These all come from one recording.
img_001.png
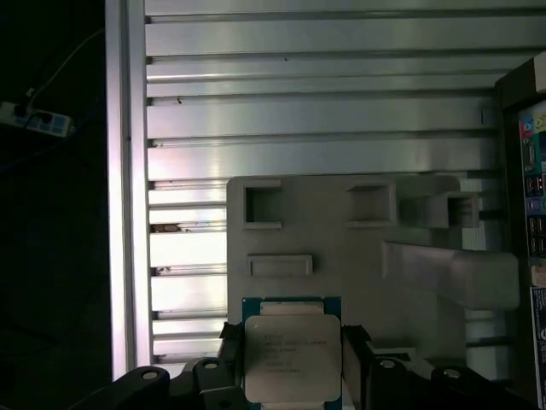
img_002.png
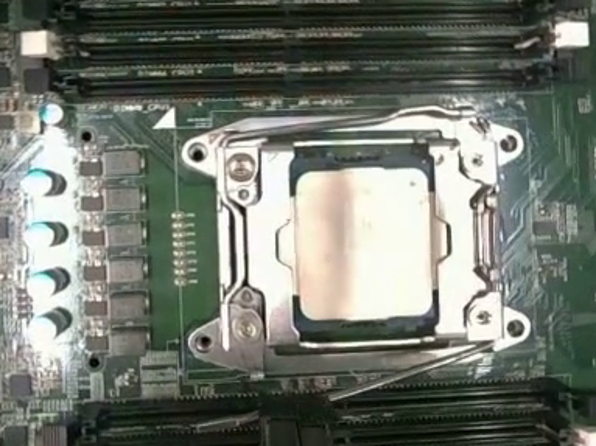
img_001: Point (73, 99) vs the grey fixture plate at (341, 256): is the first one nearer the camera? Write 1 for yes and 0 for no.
0
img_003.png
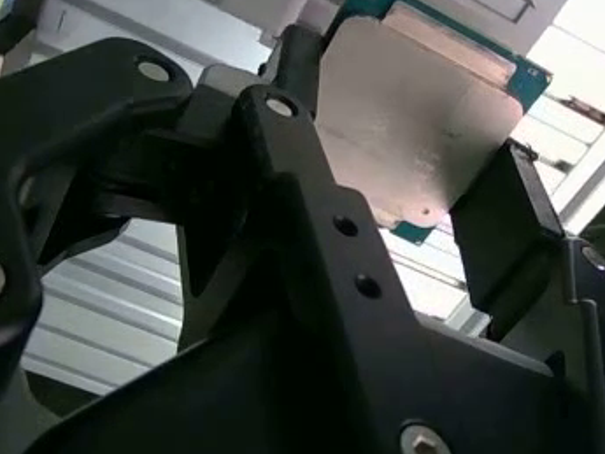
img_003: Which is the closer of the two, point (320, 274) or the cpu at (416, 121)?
point (320, 274)
